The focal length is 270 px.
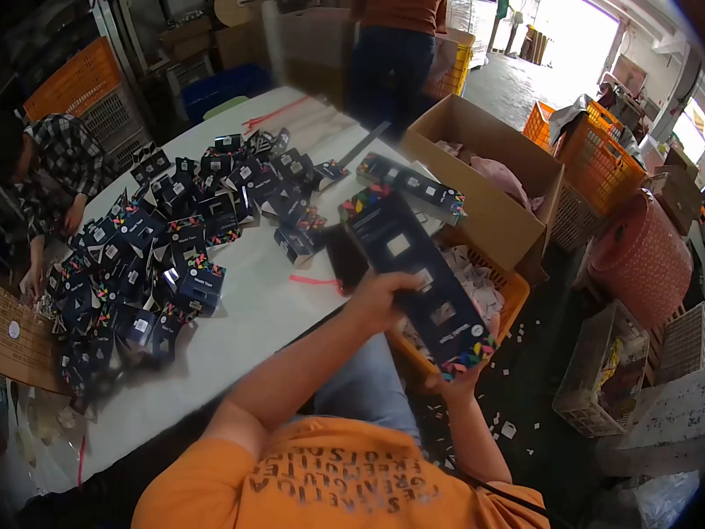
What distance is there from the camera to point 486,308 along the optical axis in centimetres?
85.8

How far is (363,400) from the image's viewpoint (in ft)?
1.511

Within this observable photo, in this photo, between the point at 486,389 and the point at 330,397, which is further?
the point at 486,389

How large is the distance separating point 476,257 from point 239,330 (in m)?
0.842

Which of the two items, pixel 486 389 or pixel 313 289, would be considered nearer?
pixel 313 289

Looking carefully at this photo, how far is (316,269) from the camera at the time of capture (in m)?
0.556

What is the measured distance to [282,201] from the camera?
0.593 metres

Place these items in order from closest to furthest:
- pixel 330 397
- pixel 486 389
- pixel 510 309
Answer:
pixel 330 397
pixel 510 309
pixel 486 389

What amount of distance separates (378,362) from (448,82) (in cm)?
143.3

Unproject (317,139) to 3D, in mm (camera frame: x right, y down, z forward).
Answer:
(-103, -382, 757)

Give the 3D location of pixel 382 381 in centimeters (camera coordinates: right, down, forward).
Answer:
(5.9, 22.3, 48.4)

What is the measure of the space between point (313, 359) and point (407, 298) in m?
0.141

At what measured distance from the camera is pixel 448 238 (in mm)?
1064

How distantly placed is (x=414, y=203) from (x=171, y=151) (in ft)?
3.087

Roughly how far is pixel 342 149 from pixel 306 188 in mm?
208

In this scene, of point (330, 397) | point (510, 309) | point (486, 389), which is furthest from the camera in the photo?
point (486, 389)

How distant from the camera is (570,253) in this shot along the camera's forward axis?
4.297 ft

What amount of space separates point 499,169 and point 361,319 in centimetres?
72.4

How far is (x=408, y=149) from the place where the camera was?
777mm

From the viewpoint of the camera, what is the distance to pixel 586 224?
121.7cm

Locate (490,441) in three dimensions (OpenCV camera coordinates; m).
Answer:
(0.227, 0.285, 0.327)

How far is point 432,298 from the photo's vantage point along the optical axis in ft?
1.100
